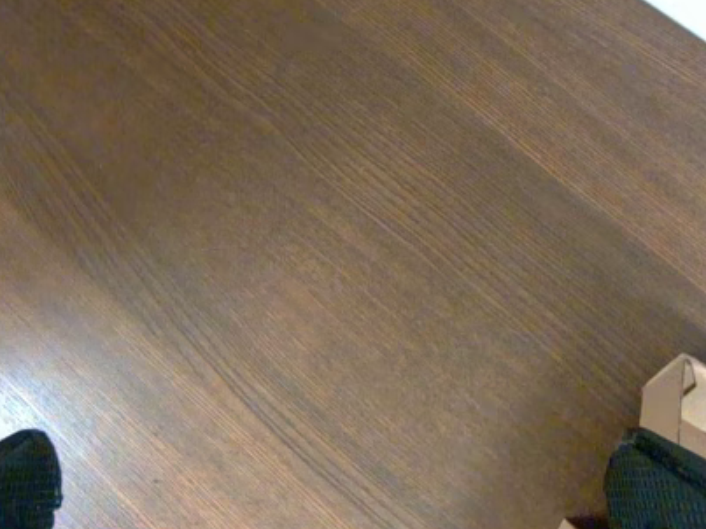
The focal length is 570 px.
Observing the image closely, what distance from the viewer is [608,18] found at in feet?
1.386

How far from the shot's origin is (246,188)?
1.404ft

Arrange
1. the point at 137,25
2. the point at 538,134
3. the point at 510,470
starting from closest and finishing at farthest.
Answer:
the point at 510,470 → the point at 538,134 → the point at 137,25

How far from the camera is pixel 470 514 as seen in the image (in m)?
0.388

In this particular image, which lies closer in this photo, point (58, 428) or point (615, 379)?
point (615, 379)

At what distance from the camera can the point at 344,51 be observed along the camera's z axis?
436mm

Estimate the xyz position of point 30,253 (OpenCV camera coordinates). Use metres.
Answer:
(-0.250, -0.009, 0.435)

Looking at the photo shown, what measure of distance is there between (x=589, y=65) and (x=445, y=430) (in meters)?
0.285

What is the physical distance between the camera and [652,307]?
39.5cm

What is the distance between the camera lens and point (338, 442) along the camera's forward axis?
40.0 cm

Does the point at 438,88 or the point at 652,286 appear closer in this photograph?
the point at 652,286

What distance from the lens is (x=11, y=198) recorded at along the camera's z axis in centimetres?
44.2

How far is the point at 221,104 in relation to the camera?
0.438 meters

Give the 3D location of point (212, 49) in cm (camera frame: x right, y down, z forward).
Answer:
(-11.1, -17.0, 44.5)

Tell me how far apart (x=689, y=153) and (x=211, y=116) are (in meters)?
0.353

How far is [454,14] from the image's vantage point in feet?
1.419

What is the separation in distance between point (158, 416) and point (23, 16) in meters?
0.347

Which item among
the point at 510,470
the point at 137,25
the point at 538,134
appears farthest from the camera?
the point at 137,25

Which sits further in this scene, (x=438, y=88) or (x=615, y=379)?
(x=438, y=88)

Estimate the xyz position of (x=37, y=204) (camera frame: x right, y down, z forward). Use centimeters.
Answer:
(-24.8, -4.7, 44.0)

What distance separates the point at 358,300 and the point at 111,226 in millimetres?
198

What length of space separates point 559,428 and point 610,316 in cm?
8.5

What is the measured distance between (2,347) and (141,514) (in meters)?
0.165
